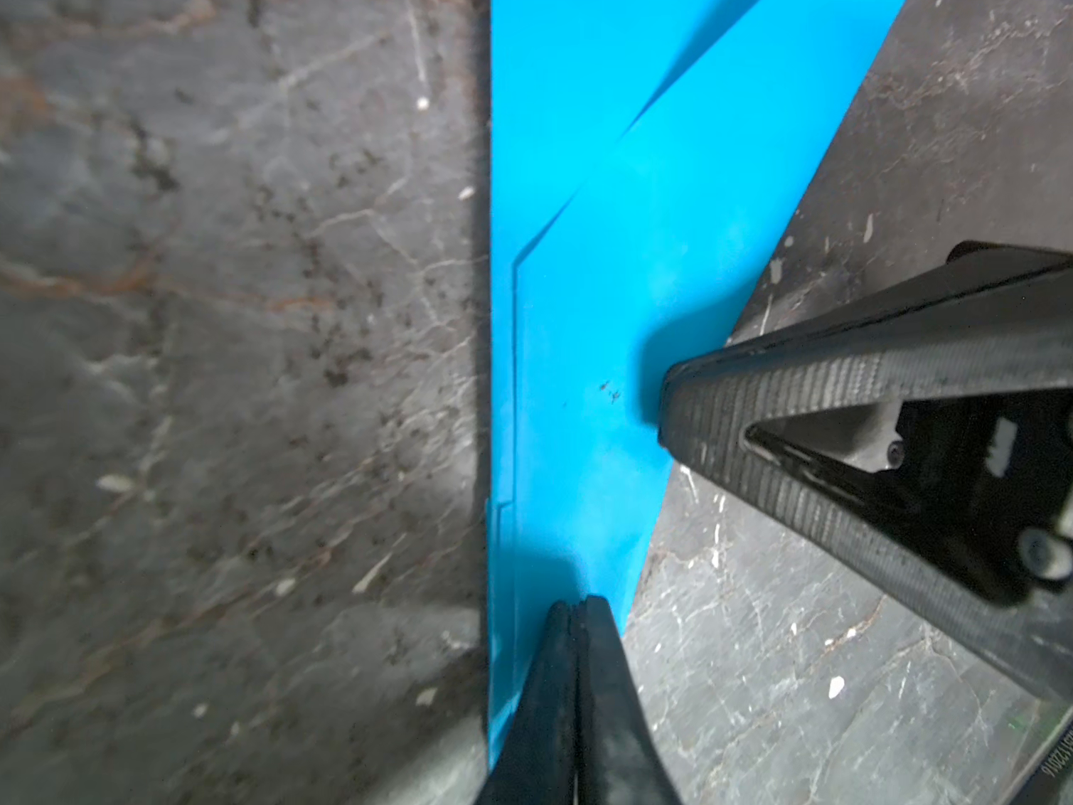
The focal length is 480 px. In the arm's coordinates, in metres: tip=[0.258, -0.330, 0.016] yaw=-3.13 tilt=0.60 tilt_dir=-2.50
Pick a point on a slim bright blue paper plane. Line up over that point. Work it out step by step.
Slim bright blue paper plane: at (681, 72)
Going straight down, the gripper lands at: (562, 621)
Offset right in the image ≈ 0.023 m
Offset up in the image ≈ 0.102 m
Image right, in the arm's axes = (cos(yaw), sin(yaw)) = (cos(-3.13), sin(-3.13)) = (-1.000, -0.012)
Image up, in the arm's axes = (-sin(yaw), cos(yaw)) = (0.012, -1.000)
Move = offset right × image right + offset up × image up = 0.023 × (-1.000, -0.012) + 0.102 × (0.012, -1.000) = (-0.022, -0.102) m
Target = tip + move = (0.258, -0.330) + (-0.022, -0.102) = (0.236, -0.432) m
Distance to move = √((-0.022)² + (-0.102)²) = 0.104 m
Lined up before the move (within 0.02 m)? 0.104 ≥ 0.02, so no
